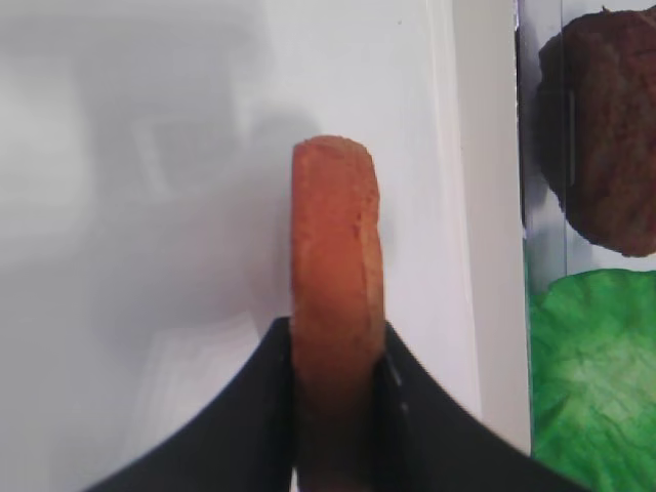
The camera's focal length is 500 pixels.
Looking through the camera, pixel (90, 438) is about 6.7 in away.
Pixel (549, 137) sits 8.8 in from the camera.
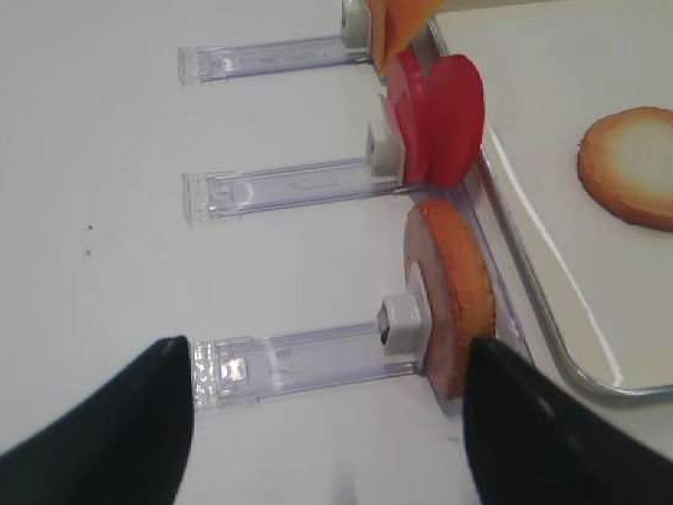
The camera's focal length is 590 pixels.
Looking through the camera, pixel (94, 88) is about 18.3 in away.
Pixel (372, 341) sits 13.5 in from the camera.
